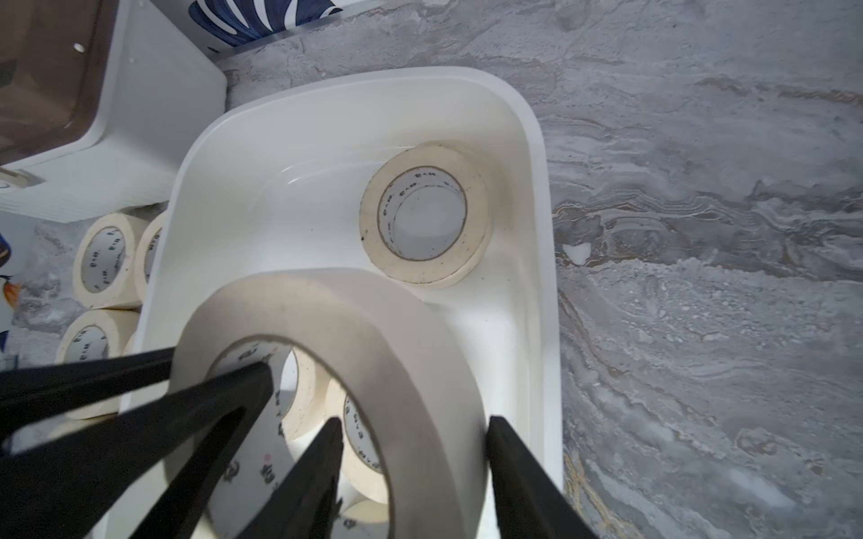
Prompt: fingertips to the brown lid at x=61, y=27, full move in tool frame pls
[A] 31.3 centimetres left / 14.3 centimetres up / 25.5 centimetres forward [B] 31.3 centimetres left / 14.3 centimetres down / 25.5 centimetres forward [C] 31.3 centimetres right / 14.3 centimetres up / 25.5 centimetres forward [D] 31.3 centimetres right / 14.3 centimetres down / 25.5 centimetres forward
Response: [A]

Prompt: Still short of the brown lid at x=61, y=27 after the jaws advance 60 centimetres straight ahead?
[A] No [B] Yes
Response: [A]

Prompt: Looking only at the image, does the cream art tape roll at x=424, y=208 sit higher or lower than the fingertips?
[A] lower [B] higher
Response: [B]

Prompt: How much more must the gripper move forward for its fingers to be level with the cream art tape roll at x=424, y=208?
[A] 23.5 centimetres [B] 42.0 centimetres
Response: [A]

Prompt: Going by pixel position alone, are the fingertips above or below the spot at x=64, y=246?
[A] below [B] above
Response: [A]

